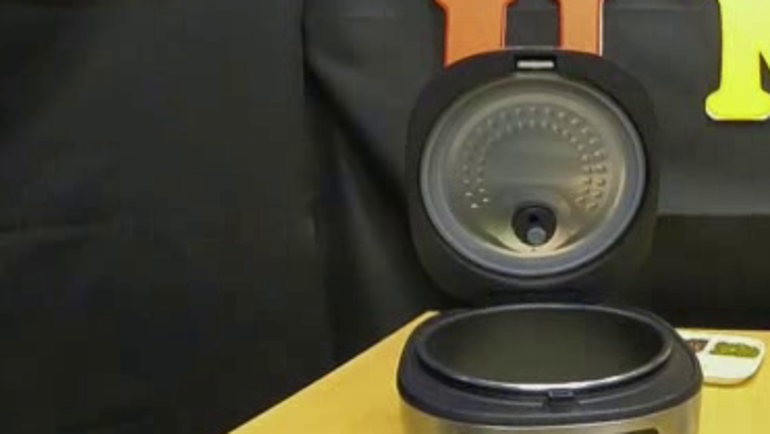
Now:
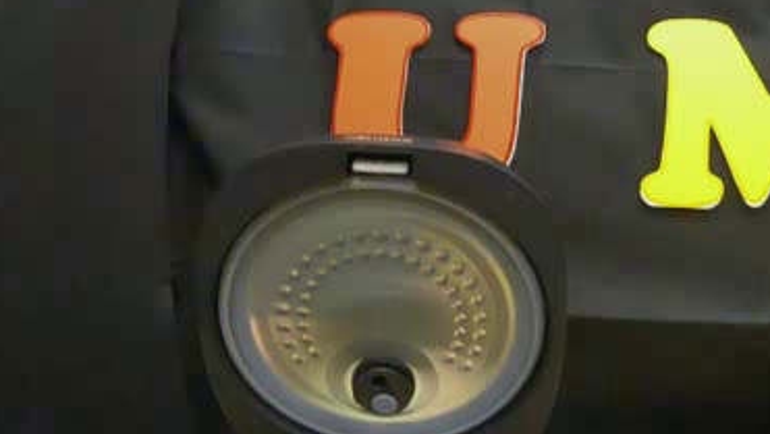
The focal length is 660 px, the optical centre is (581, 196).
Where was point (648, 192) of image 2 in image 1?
[712, 107]
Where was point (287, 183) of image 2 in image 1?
[464, 83]
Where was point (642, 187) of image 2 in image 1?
[707, 104]
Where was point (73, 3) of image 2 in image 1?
out of view
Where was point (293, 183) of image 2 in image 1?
[469, 82]
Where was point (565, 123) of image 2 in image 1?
[640, 55]
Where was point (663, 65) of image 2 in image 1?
[716, 5]
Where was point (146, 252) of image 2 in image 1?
[289, 187]
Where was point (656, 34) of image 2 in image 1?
out of view
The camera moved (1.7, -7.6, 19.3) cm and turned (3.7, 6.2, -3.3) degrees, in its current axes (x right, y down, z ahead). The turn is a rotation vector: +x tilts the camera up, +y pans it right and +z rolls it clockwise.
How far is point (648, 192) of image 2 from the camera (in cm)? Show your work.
Match in image 1: (712, 107)
Lens distortion: too large to triangulate
Depth by eye ≈ 87.3 cm
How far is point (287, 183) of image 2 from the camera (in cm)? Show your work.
Match in image 1: (464, 83)
Lens distortion: too large to triangulate
Depth by eye ≈ 31.6 cm
